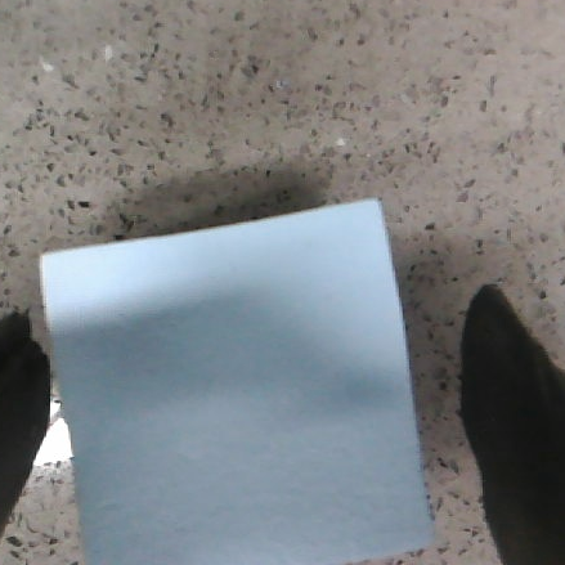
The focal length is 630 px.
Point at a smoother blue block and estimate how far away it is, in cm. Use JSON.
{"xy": [232, 358], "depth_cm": 10.3}
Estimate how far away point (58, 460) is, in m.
0.159
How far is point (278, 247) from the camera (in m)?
0.105
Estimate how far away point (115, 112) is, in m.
0.163
